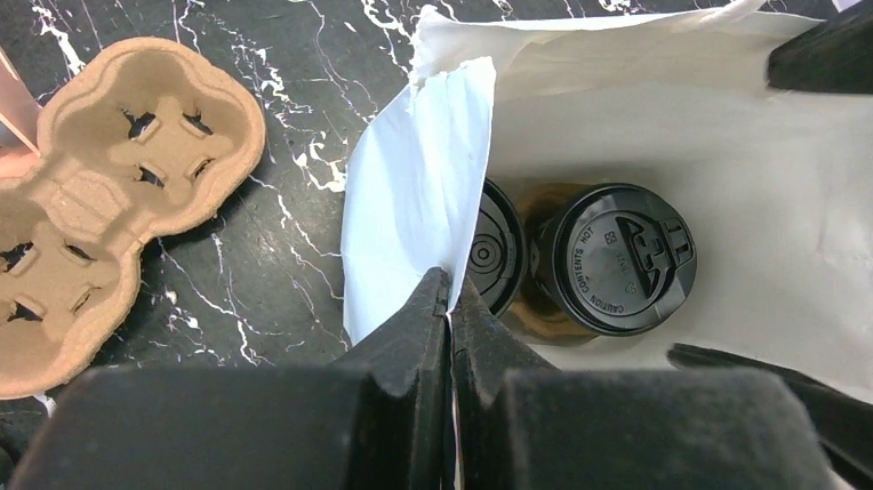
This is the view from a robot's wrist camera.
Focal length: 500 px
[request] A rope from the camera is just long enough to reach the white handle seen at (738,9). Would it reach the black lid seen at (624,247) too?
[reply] No
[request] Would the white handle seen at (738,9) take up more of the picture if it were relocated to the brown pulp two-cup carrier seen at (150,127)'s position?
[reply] No
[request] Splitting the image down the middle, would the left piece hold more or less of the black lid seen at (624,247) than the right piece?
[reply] Less
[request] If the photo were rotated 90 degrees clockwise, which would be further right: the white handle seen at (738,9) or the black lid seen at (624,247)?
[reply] The white handle
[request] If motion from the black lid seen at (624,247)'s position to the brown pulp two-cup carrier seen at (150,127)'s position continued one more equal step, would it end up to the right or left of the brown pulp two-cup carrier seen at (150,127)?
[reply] Left
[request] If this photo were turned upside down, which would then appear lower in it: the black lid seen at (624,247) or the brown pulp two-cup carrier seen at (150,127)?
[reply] The brown pulp two-cup carrier
